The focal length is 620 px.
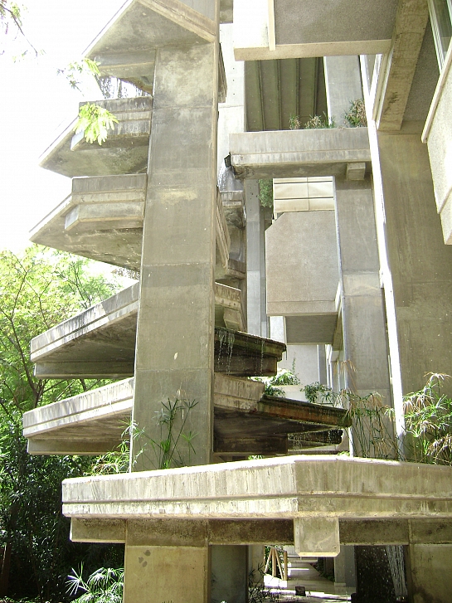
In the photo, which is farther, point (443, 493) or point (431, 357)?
point (431, 357)

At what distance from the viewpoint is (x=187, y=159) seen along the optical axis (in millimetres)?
7852

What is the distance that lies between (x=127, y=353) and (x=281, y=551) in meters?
12.0

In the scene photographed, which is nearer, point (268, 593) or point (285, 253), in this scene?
point (268, 593)

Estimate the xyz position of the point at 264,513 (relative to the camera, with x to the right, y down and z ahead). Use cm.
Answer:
(24, 129, 375)

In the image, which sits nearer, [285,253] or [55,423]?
[55,423]

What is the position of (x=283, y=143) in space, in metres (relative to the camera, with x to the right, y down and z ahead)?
(1.11, -3.06, 11.89)

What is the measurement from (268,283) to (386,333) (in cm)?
301

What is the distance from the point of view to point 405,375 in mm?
7465

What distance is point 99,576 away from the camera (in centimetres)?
652

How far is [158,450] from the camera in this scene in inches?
261

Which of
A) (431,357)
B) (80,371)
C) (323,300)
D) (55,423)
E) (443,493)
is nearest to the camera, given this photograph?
(443,493)

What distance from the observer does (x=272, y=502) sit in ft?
12.1

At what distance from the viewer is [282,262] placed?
1427 cm

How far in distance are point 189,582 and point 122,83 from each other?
23.6 ft

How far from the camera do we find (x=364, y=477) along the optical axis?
12.5ft

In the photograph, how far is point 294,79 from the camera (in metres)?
22.0

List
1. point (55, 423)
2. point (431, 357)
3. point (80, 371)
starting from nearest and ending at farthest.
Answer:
point (431, 357), point (55, 423), point (80, 371)

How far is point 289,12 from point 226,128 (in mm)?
6025

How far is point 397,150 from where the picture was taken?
28.2 feet

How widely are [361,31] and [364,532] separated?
5.81 metres

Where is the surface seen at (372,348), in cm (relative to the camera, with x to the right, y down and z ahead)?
(282, 91, 1182)

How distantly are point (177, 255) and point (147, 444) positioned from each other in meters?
2.26
